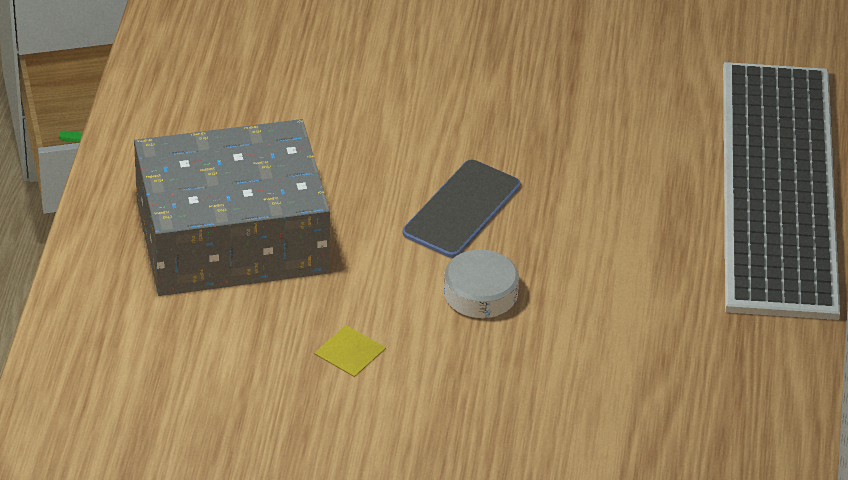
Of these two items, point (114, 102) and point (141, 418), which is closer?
point (141, 418)

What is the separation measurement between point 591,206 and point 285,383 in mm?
463

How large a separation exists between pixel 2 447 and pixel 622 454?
0.673 m

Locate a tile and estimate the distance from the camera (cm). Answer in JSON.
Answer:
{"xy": [350, 350], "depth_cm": 341.1}

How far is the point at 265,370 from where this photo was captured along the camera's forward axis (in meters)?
3.388

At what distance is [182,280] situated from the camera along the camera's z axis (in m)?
3.459

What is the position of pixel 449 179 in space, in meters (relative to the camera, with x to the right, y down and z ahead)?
(0.030, -0.072, 3.615)

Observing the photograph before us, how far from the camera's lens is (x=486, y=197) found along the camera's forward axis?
3.594 meters

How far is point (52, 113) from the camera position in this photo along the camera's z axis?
4.804 metres

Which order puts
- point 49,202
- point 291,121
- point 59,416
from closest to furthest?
point 59,416 → point 291,121 → point 49,202

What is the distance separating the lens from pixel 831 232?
11.675 ft

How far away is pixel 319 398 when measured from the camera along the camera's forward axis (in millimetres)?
3359

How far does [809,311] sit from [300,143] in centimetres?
61.6

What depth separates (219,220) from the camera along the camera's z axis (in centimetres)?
341.8

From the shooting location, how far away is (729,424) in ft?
10.984

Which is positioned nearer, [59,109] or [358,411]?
[358,411]

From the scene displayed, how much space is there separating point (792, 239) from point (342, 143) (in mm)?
555

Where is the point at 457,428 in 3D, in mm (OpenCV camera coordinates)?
(37, 207, 3332)

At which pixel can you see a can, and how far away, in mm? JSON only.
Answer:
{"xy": [481, 283], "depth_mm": 3449}
